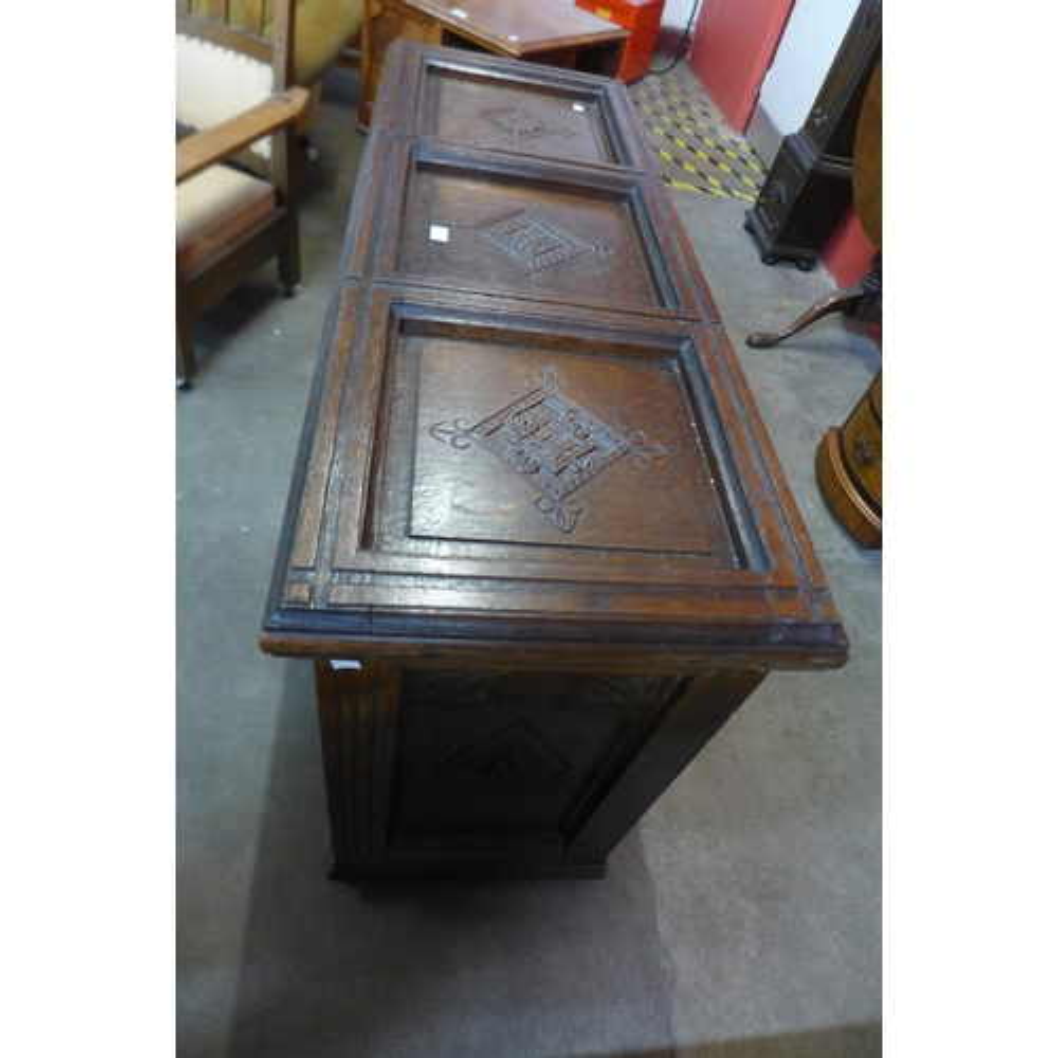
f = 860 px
Prompt: Tell me if the wooden chair leg at pixel column 185, row 343 is wider than 0.3 feet. Yes or no?
Response: no

Prompt: Edge to edge, how wide is the chair armrest at pixel column 238, row 132?
Response: Looks like 0.3 feet.

